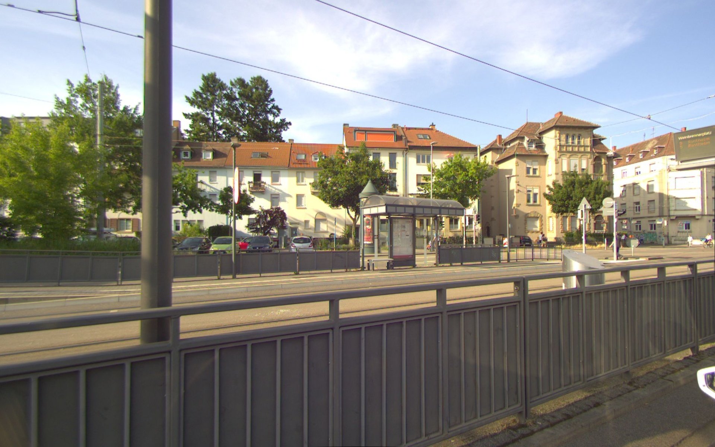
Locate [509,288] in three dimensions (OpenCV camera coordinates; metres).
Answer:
(4.20, 1.68, 10.35)

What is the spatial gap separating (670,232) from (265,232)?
212 feet

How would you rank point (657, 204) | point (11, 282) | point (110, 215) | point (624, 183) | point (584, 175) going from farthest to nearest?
1. point (624, 183)
2. point (657, 204)
3. point (110, 215)
4. point (584, 175)
5. point (11, 282)

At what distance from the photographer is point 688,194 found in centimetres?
5978

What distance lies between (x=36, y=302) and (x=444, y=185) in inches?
1422

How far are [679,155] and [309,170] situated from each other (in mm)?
43081

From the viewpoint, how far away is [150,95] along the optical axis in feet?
4.48

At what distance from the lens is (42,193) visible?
18912 millimetres

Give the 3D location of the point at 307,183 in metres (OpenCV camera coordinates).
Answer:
(-6.99, -5.39, 48.38)

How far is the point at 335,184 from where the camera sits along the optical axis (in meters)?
39.5

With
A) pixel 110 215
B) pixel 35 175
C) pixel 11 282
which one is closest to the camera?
pixel 11 282

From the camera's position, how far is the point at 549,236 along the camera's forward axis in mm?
50857

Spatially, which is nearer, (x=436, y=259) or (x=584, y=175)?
(x=436, y=259)

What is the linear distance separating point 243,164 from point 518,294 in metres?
43.3

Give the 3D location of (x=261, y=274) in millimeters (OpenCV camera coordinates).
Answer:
(-3427, 1622, 12737)

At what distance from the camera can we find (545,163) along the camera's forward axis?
5148 cm

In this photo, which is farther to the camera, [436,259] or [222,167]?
[222,167]

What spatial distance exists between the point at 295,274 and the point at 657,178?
7335cm

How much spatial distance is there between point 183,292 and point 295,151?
42766 mm

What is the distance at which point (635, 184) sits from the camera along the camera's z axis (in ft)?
221

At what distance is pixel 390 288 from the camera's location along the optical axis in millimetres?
10320

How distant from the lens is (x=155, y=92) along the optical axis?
148 centimetres

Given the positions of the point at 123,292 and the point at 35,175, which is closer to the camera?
the point at 123,292
